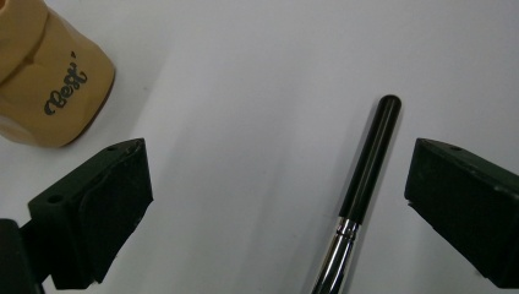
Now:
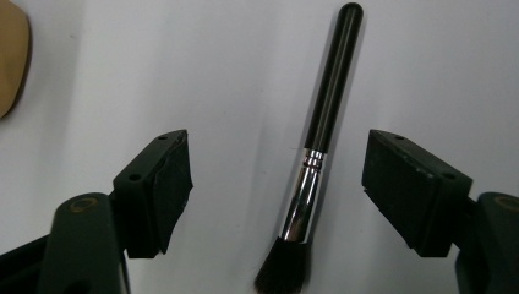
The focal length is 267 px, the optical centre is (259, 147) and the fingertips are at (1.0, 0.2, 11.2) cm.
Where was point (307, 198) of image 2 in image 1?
[337, 269]
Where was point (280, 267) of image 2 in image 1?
out of view
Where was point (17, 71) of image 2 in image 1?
[93, 109]
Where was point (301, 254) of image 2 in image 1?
out of view
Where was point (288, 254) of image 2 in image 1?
out of view
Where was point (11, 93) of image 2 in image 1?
[81, 126]
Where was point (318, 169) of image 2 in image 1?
[352, 240]
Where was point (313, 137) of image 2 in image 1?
[349, 207]
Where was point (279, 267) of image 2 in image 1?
out of view
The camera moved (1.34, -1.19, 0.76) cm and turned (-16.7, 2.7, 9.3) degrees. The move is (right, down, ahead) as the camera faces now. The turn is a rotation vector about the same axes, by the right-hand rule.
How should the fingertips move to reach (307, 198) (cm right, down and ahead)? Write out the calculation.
In image 1: (337, 269)
Lens distortion: small
With the camera's turn undone = (337, 269) rotated by (16.7, -2.7, -9.3) degrees = (329, 172)
Shift in y = 172 − 198 = -26 px
Pixels from centre = 172 − 147 = 25 px
Depth = (focal length × move down − pixels from centre × move ahead) ÷ shift = (267 × (-1.19) − 25 × 0.76) ÷ (-26) = (-317.73 − 19) ÷ (-26) = -336.73 ÷ (-26) = 13.0 cm
Right of the camera = (x − centre x) × depth ÷ focal length = (307 − 259) × 13.0 ÷ 267 = 2.3 cm
Down from the camera = (y − centre y) × depth ÷ focal length = (198 − 147) × 13.0 ÷ 267 = 2.5 cm
From the fingertips = (right, down, depth) − fingertips = (2.3, 2.5, 13.0) − (1.0, 0.2, 11.2) = (1.3, 2.3, 1.8) cm
If I closed now, would that point be between the fingertips? no
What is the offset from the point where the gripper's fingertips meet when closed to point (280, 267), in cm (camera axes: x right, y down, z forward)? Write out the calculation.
In image 1: out of view, so can't triangulate
Depth by eye ≈ 13.1 cm
Right of the camera = (x − centre x) × depth ÷ focal length = (280 − 259) × 13.1 ÷ 267 = 1.0 cm
Down from the camera = (y − centre y) × depth ÷ focal length = (267 − 147) × 13.1 ÷ 267 = 5.9 cm
From the fingertips = (right, down, depth) − fingertips = (1.0, 5.9, 13.1) − (1.0, 0.2, 11.2) = (0.0, 5.7, 1.9) cm
If I closed now, would that point be between the fingertips? no
